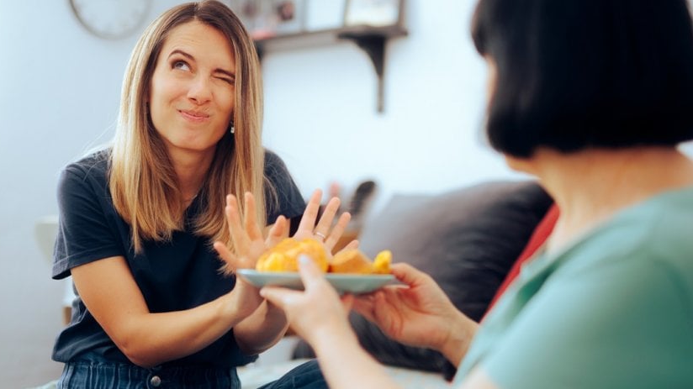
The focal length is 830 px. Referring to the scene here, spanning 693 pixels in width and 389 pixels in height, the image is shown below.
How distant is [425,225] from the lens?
2.29m

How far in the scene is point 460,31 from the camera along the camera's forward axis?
272 cm

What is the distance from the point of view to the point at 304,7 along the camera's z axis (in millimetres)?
3264

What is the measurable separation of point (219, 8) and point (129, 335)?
2.20 feet

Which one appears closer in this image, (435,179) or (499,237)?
(499,237)

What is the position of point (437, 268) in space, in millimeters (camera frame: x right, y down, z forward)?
(238, 193, 2157)

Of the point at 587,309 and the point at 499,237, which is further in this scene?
the point at 499,237

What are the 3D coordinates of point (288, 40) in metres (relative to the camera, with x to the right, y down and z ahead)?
(-0.23, -0.60, 3.24)

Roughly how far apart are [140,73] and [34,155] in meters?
1.59

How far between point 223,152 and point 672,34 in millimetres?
1070

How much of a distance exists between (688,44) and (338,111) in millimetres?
2397

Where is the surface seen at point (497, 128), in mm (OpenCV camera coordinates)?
(148, -64, 813)

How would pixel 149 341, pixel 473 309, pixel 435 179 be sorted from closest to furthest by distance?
pixel 149 341, pixel 473 309, pixel 435 179

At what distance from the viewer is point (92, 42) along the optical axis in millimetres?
3169

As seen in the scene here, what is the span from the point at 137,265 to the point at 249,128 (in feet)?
1.12

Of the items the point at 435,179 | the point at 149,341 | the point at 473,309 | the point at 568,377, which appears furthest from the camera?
the point at 435,179

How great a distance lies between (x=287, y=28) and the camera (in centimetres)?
332

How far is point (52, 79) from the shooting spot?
3041 mm

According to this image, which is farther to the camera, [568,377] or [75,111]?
[75,111]

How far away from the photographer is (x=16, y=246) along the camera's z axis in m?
2.94

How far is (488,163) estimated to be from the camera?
2632mm

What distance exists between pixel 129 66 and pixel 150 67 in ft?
0.14

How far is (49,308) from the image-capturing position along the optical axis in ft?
10.0
